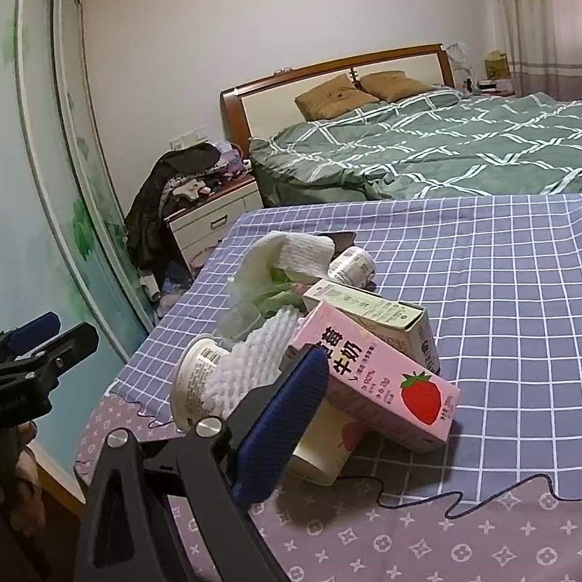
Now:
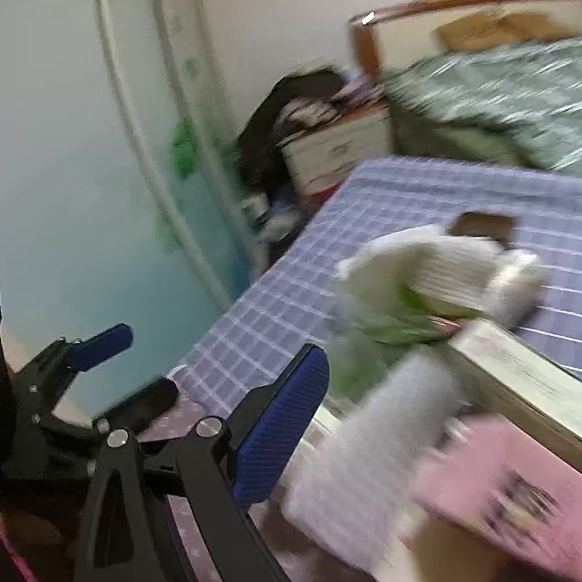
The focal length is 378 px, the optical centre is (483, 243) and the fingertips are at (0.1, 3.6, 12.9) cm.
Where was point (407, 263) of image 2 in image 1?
[272, 251]
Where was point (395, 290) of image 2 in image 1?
[266, 270]
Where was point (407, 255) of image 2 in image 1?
[272, 245]
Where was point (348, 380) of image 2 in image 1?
[238, 328]
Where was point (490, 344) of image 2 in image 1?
[325, 289]
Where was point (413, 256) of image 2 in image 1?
[276, 245]
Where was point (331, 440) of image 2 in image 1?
[228, 359]
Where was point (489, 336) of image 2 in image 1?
[325, 286]
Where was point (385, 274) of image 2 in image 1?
[258, 261]
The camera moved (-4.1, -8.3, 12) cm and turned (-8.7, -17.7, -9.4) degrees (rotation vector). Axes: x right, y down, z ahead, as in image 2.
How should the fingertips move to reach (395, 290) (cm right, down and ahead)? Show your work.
Match in image 1: (266, 270)
Lens distortion: significant, but it mostly cancels in the depth
Without the rotation = (266, 270) rotated by (8.7, 17.7, 9.4) degrees = (404, 189)
Disparity in y = 189 - 290 = -101 px
Pixels from centre = 189 - 243 = -54 px
Depth = (focal length × move down - pixels from centre × move ahead) / disparity = (378 × (-8.3) - (-54) × 12) / (-101) = (-3137.4 - (-648)) / (-101) = -2489.4 / (-101) = 24.6 cm
Right of the camera ≈ -5.9 cm
Down from the camera ≈ 3.1 cm
Offset = (right, down, depth) - fingertips = (-5.9, 3.1, 24.6) - (0.1, 3.6, 12.9) = (-6.0, -0.5, 11.7) cm
If I closed now, would that point be between the fingertips? no
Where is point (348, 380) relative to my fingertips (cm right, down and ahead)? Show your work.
Match in image 1: (238, 328)
Lens distortion: significant, but it mostly cancels in the depth
Without the rotation = (238, 328) rotated by (8.7, 17.7, 9.4) degrees = (377, 236)
Disparity in y = 236 - 380 = -144 px
Pixels from centre = 236 - 243 = -7 px
Depth = (focal length × move down - pixels from centre × move ahead) / disparity = (378 × (-8.3) - (-7) × 12) / (-144) = (-3137.4 - (-84)) / (-144) = -3053.4 / (-144) = 21.2 cm
Right of the camera ≈ -8.4 cm
Down from the camera ≈ 8.4 cm
Offset = (right, down, depth) - fingertips = (-8.4, 8.4, 21.2) - (0.1, 3.6, 12.9) = (-8.5, 4.8, 8.3) cm
If I closed now, would that point be between the fingertips? no
